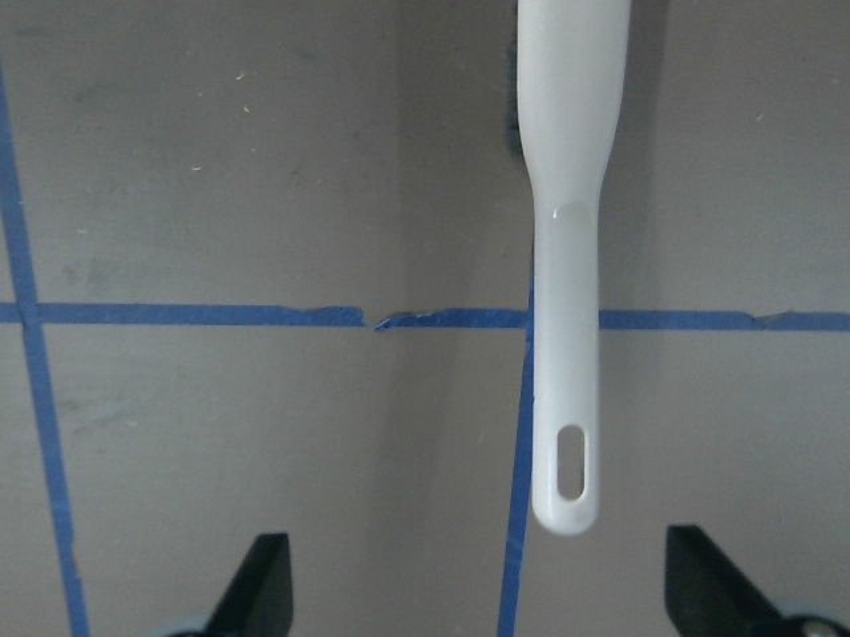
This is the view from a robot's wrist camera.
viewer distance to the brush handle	21.0 centimeters.
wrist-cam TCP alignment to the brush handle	Right: 3.7 centimeters; up: 14.8 centimeters.
